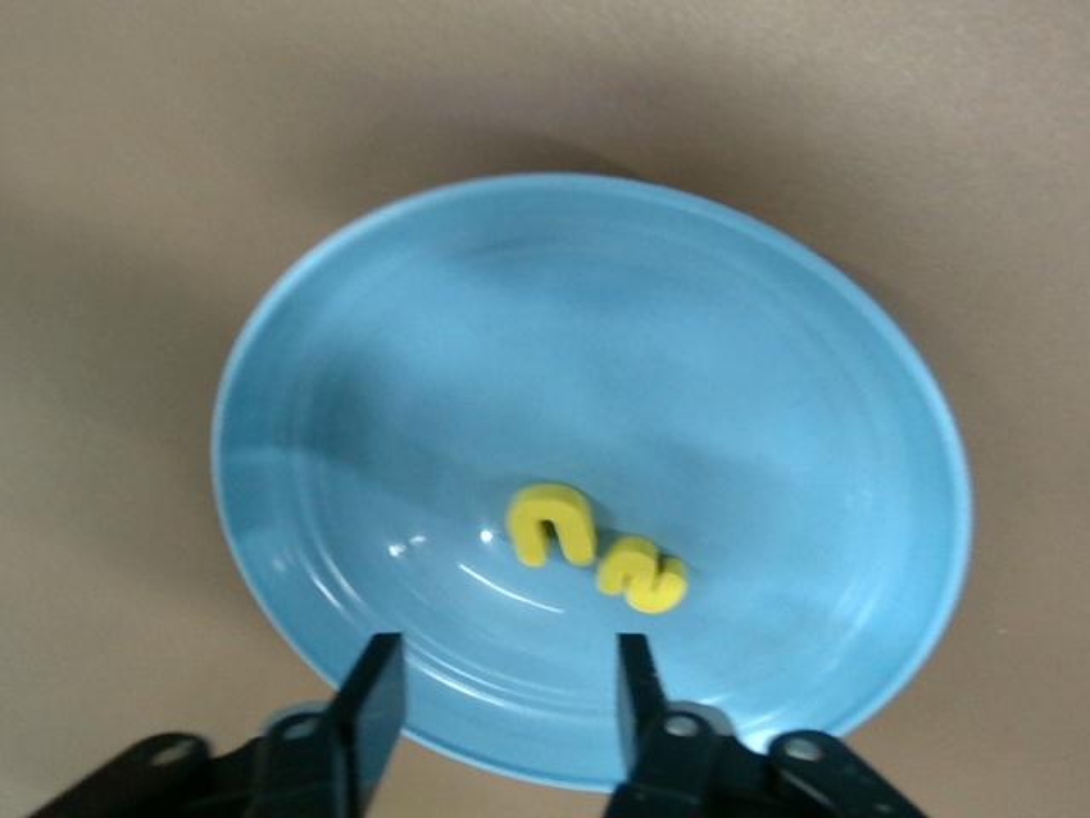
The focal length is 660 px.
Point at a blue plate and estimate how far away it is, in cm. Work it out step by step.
Location: (619, 339)
Edge pixels: (235, 556), (936, 390)
Size in pixels = √((936 - 235)² + (556 - 390)²) = 720 px
Real size ≈ 18.8 cm
Distance from the camera = focal length × real size / size in pixels = 660 × 18.8 / 720 = 17.2 cm
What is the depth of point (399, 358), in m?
0.177
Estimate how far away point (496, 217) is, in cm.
14.5
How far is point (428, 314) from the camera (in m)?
0.169
